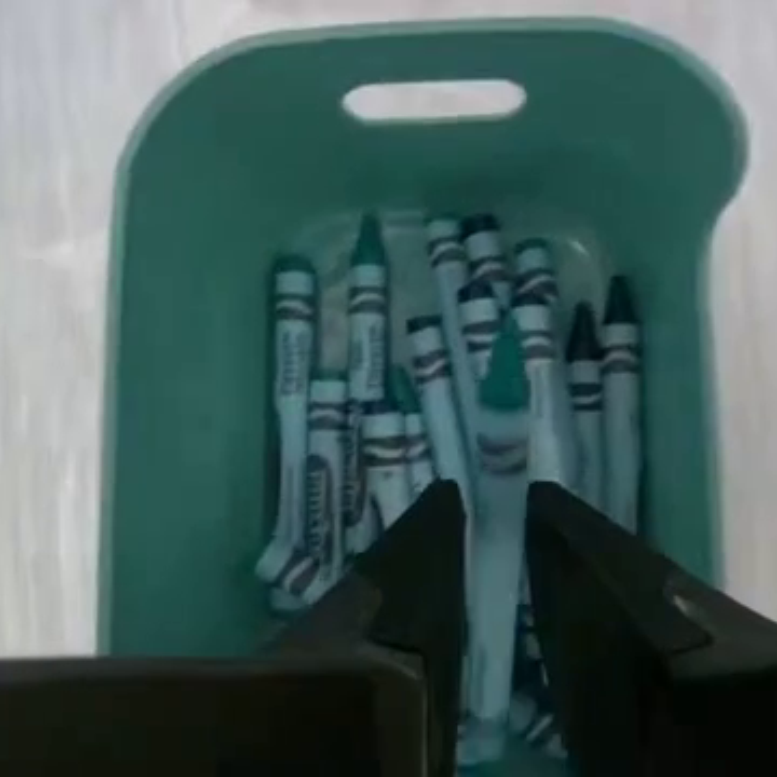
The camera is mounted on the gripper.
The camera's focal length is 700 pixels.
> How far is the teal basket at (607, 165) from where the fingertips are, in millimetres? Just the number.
76
